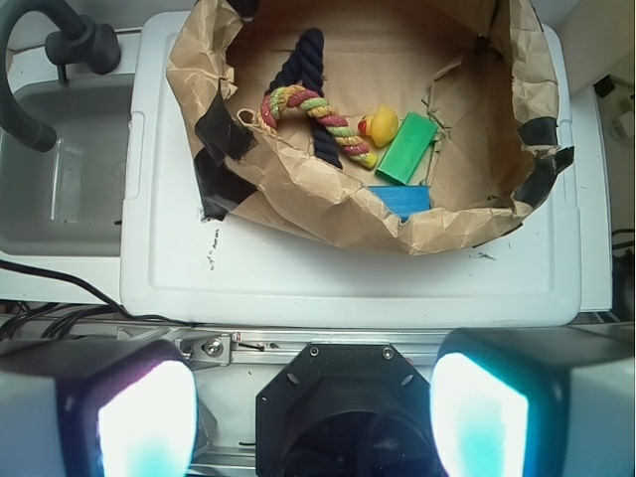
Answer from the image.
- the duck @ <380, 125> span across: 0.029 metres.
- Distance (the duck @ <380, 125>, the green block @ <407, 149>): 0.031 metres.
